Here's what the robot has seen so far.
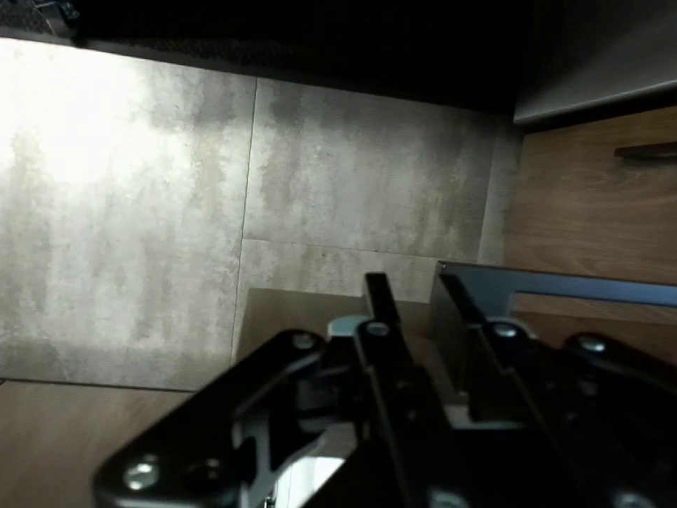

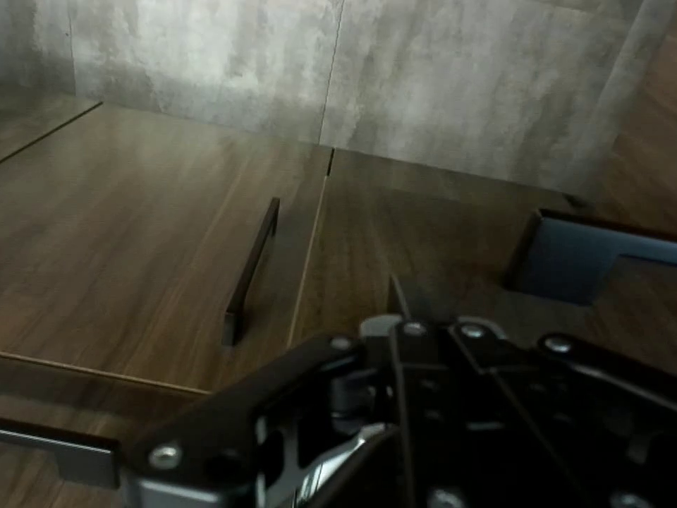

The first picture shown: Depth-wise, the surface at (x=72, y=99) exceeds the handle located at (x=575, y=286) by 63.0cm.
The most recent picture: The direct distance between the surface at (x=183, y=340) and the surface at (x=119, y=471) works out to 34.7cm.
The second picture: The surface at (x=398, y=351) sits 11.8cm from the camera.
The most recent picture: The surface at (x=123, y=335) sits 40.2cm from the camera.
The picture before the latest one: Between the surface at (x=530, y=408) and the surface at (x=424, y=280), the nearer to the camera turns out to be the surface at (x=530, y=408).
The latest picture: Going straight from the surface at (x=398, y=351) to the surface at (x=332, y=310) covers 35.9cm.
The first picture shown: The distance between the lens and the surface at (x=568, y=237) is 74.9cm.
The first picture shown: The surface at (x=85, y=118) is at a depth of 87.9cm.
